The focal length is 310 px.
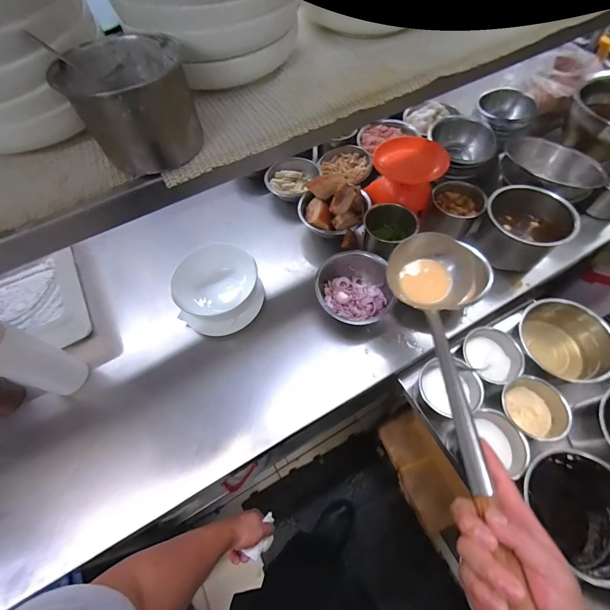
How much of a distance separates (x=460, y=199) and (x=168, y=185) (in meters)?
0.716

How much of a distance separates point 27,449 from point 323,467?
1006 millimetres

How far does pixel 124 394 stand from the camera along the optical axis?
64.7cm

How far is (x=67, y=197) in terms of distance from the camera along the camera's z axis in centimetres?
33.7

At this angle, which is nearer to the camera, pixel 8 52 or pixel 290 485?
pixel 8 52

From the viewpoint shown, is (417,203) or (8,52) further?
(417,203)

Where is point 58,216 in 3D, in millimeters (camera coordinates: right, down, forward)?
(-260, -93, 330)

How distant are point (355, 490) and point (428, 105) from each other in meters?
1.385

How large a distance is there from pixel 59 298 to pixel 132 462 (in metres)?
0.433

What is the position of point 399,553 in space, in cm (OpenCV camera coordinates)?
(34.6, 91.2, 114.6)

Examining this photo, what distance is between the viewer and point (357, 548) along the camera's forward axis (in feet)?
3.864

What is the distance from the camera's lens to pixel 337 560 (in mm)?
1146

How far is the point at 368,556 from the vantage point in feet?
3.818

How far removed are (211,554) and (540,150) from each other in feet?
3.683

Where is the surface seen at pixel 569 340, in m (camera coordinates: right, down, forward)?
(0.569, 0.075, 0.673)

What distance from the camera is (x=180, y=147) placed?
0.330 meters

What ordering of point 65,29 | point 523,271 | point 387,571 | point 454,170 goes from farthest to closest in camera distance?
point 387,571 > point 454,170 > point 523,271 > point 65,29

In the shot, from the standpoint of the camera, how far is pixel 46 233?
32.5 centimetres

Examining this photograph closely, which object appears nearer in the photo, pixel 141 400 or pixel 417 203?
pixel 141 400

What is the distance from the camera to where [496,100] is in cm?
85.4

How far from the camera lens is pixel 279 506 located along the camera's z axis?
4.090ft

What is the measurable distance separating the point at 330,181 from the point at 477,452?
2.035 feet

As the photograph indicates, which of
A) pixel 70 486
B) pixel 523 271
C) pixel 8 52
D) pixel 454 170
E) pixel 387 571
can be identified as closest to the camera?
pixel 8 52
